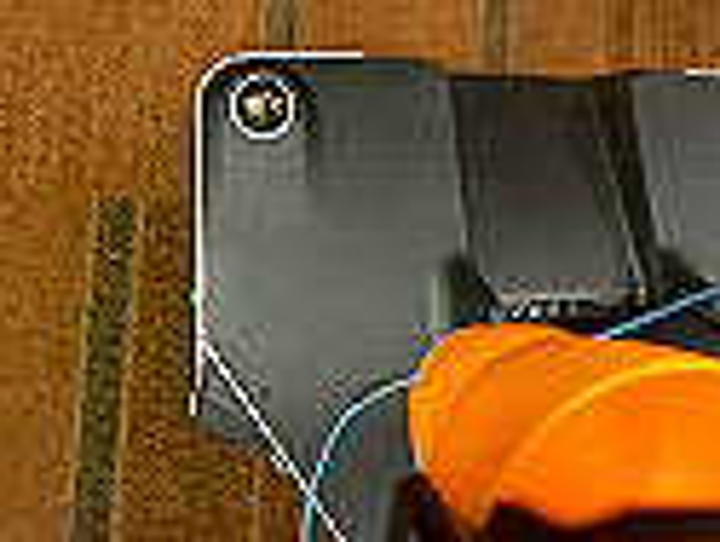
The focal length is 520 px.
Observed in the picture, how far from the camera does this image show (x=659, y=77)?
21.18 inches

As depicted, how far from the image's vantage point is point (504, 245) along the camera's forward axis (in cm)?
49.6

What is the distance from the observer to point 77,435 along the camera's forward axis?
646 mm

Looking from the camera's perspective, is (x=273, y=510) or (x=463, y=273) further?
(x=273, y=510)

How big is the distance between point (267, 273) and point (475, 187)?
0.216 m

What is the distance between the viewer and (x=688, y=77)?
54.5cm

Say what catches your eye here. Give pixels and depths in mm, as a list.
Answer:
- orange plastic bowl (619, 423): 164 mm

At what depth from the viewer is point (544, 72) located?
816mm

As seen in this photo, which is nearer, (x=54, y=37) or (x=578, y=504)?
(x=578, y=504)

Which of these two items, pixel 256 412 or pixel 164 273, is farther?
pixel 164 273

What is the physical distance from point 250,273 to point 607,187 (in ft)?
1.199

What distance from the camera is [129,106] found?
0.672m

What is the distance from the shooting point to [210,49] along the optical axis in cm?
69.8

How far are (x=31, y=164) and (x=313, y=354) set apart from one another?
485 millimetres

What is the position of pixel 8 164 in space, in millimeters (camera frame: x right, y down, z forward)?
(-442, -134, 640)

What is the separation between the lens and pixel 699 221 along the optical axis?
522 millimetres

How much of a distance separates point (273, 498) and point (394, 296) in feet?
1.335

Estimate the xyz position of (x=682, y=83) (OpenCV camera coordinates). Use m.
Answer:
(0.327, -0.190, 0.543)
